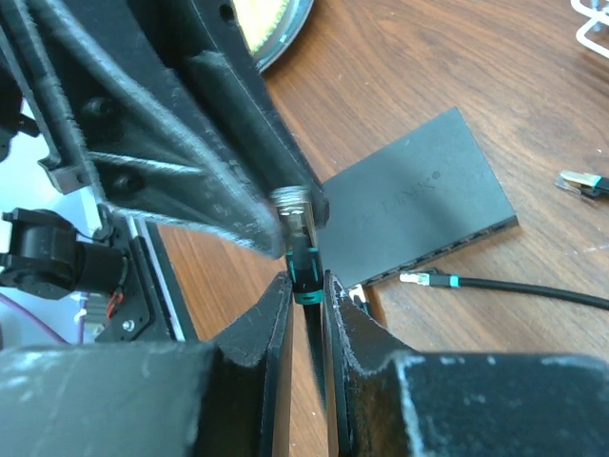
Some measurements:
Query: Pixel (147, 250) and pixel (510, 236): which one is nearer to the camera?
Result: Pixel (510, 236)
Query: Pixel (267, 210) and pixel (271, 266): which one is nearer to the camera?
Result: Pixel (267, 210)
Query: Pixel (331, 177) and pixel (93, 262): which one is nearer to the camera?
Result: Pixel (331, 177)
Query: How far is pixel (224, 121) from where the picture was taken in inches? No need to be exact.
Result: Roughly 5 inches
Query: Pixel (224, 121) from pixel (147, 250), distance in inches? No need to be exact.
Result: Roughly 16 inches
